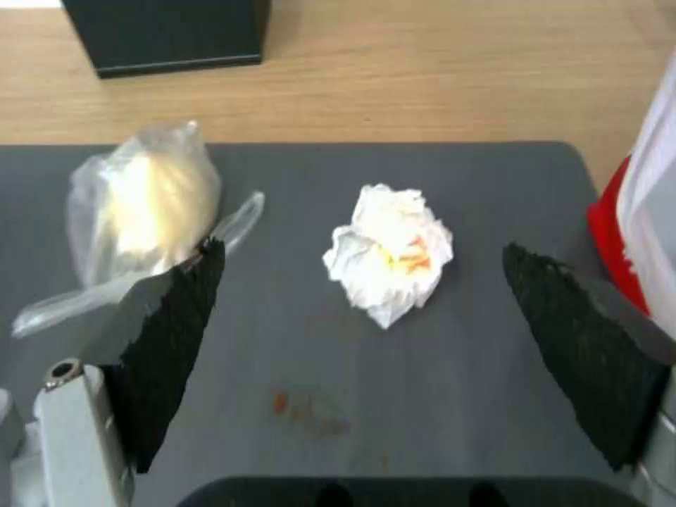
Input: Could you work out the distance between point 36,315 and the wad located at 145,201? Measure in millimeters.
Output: My estimate is 107 millimeters.
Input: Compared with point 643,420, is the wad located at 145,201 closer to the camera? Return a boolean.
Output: False
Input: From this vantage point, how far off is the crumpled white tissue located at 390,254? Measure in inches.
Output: 9.0 inches, roughly.
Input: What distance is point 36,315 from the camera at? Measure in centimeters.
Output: Roughly 24.0 centimeters from the viewpoint.
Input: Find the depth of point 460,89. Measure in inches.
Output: Approximately 14.1 inches.
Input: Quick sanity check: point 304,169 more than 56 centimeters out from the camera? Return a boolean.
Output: False
